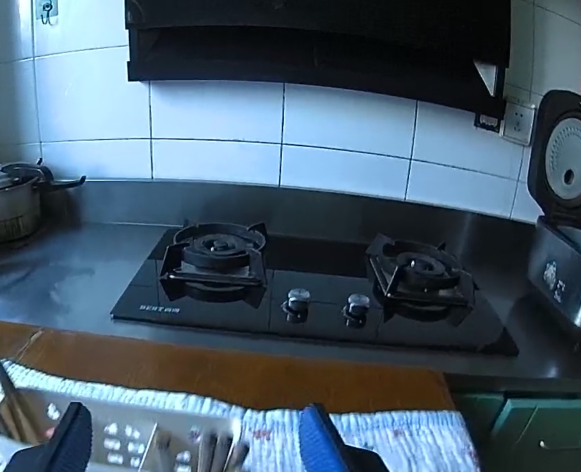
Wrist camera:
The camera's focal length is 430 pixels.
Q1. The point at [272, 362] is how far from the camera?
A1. Close to 59.6 centimetres.

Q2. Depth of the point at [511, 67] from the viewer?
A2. Maybe 95.6 centimetres.

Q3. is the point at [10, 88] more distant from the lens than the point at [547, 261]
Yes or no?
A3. yes

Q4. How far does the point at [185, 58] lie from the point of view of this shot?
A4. The point at [185, 58] sits about 91.0 centimetres away.

